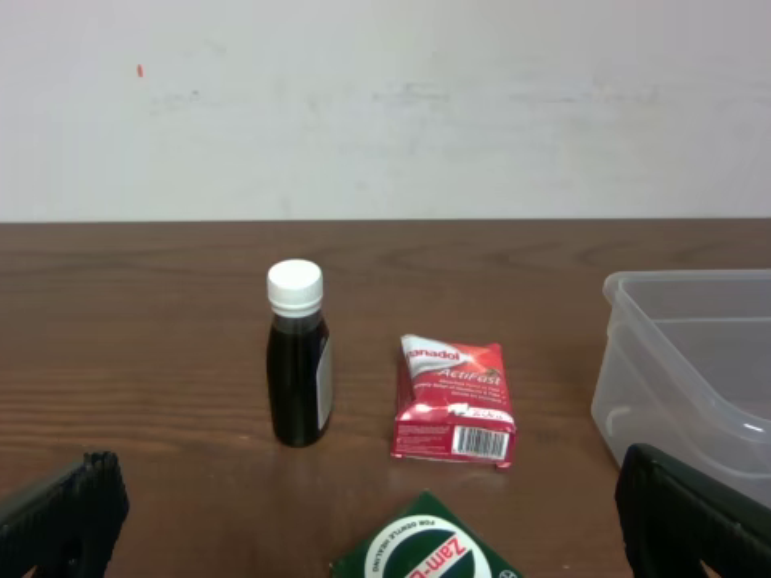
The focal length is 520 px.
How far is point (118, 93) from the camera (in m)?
0.537
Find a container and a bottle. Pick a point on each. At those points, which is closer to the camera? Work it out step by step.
Container: pixel (734, 378), depth ≈ 33.2 cm
Bottle: pixel (299, 376), depth ≈ 29.3 cm
Compare the depths: 29.3 < 33.2
Answer: bottle
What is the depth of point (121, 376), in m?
0.380
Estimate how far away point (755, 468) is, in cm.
21.6
